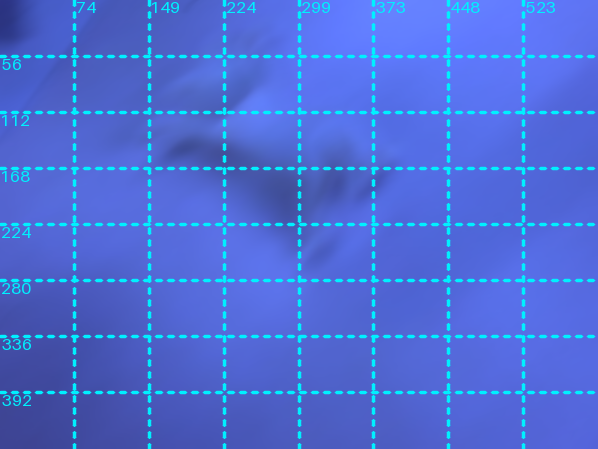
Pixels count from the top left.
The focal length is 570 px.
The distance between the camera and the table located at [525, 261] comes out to 0.152 m.
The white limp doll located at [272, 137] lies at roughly 0.158 m from the camera.
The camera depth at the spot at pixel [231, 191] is 0.155 m.
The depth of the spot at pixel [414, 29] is 0.165 m.
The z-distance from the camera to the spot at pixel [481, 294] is 0.150 m.
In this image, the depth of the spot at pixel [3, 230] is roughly 0.152 m.
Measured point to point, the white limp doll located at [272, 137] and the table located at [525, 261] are 0.075 m apart.
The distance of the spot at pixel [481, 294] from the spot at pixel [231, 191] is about 0.071 m.
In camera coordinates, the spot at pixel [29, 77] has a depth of 0.161 m.
